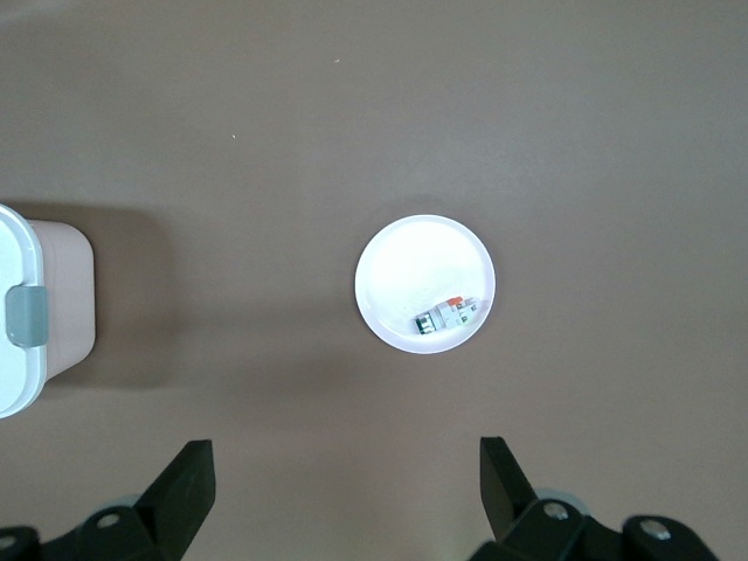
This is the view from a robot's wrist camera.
In this image, is the white plate at (424, 262) narrower than 9 cm? Yes or no? No.
Compute the depth of the white plate at (424, 262) in camera coordinates. I need it in centimeters. Approximately 60.6 cm.
